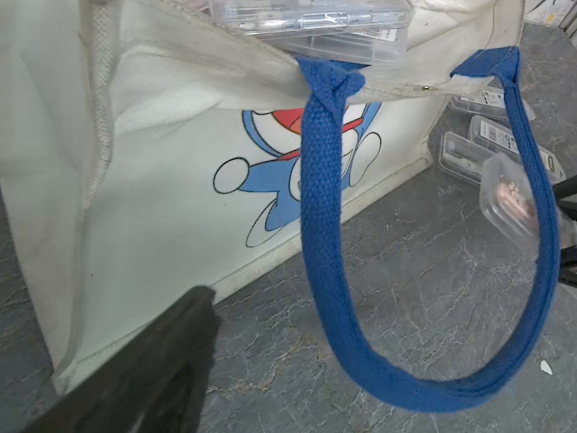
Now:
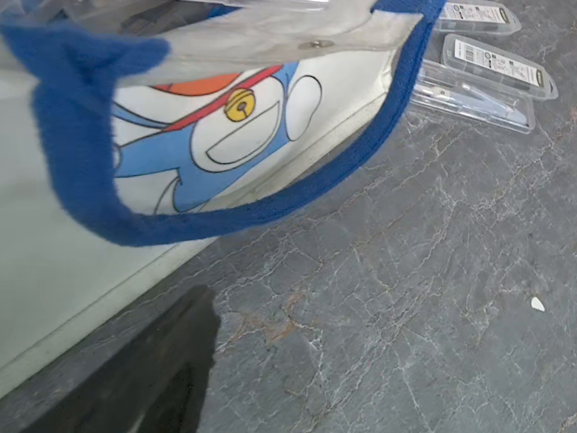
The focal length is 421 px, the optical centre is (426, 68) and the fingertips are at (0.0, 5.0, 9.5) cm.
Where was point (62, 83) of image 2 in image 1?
[324, 96]
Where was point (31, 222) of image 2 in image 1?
[189, 210]
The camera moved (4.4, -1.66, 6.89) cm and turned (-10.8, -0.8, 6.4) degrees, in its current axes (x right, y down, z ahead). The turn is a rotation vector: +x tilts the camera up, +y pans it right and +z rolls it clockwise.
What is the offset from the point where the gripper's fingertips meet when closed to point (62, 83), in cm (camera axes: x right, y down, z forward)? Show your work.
Match in image 1: (324, 96)
Lens distortion: small
Without the rotation = (324, 96) rotated by (10.8, 0.8, -6.4) degrees = (329, 27)
Disparity in x = 329 - 62 = 267 px
Pixels from centre = 329 - 426 = -97 px
Depth = (focal length * move right - pixels from centre * move ahead) / disparity = (421 * 4.4 - (-97) * 6.89) / 267 = (1852.4 - (-668.33)) / 267 = 2520.73 / 267 = 9.4 cm
Right of the camera = (x - centre x) * depth / focal length = (62 - 426) * 9.4 / 421 = -8.1 cm
Down from the camera = (y - centre y) * depth / focal length = (83 - 68) * 9.4 / 421 = 0.3 cm
Offset = (right, down, depth) - fingertips = (-8.1, 0.3, 9.4) - (0.0, 5.0, 9.5) = (-8.1, -4.7, -0.1) cm
Is that point where the fingertips would close? no
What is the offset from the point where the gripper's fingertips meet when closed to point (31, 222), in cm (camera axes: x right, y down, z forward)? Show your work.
Match in image 1: (189, 210)
Lens distortion: small
Without the rotation = (189, 210) rotated by (10.8, 0.8, -6.4) degrees = (220, 149)
Disparity in x = 220 - 31 = 189 px
Pixels from centre = 220 - 426 = -206 px
Depth = (focal length * move right - pixels from centre * move ahead) / disparity = (421 * 4.4 - (-206) * 6.89) / 189 = (1852.4 - (-1419.34)) / 189 = 3271.74 / 189 = 17.3 cm
Right of the camera ≈ -16.3 cm
Down from the camera ≈ 5.9 cm
Offset = (right, down, depth) - fingertips = (-16.3, 5.9, 17.3) - (0.0, 5.0, 9.5) = (-16.3, 0.9, 7.8) cm
Is that point where the fingertips would close? no
